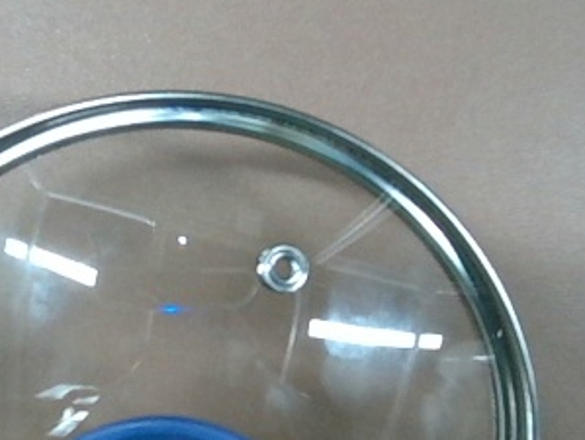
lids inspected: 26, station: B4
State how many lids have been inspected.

26 lids

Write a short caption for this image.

Clear lid on a brown surface

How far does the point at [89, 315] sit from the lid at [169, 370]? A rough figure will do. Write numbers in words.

one inch

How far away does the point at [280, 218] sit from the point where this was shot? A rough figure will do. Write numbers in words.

eight inches

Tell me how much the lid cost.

The photo can't show its price.

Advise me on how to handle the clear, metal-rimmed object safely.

Grip it firmly and set it down gently, since the clear part looks like glass and could break.

